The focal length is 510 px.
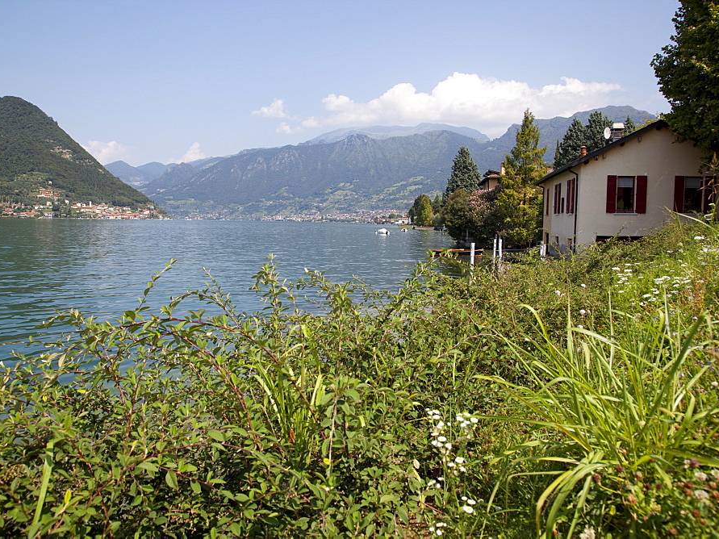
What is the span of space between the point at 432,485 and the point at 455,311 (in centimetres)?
175

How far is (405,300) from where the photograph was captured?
4029mm

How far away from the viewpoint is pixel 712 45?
16782 mm

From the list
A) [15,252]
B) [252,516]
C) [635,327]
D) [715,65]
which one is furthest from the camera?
[15,252]

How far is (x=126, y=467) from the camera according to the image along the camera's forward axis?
2.06 meters

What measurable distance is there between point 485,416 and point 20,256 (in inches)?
1663

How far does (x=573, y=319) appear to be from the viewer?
480 cm

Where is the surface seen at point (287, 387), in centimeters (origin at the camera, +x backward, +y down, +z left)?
(-257, 60, 36)

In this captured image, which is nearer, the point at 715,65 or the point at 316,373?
the point at 316,373

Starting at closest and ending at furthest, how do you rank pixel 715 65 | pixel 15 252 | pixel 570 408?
1. pixel 570 408
2. pixel 715 65
3. pixel 15 252

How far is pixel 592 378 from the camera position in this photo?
9.83 ft

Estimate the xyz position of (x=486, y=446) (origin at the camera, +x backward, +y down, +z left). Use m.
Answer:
(-3.53, 1.21, -0.86)

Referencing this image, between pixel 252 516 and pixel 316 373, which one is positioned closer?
pixel 252 516

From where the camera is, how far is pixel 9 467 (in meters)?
2.19

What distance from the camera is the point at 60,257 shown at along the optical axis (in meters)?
37.2

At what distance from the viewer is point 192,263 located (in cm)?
3678

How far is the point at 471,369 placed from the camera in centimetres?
371

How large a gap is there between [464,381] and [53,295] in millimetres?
21699

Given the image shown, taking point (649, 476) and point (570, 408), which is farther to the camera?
point (570, 408)

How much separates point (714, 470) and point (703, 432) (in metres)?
0.30

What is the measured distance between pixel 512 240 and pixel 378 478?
120 ft

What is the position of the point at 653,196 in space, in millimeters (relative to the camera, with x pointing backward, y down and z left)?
(-21291, -2971, -11938)

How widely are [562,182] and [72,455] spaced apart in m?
26.8
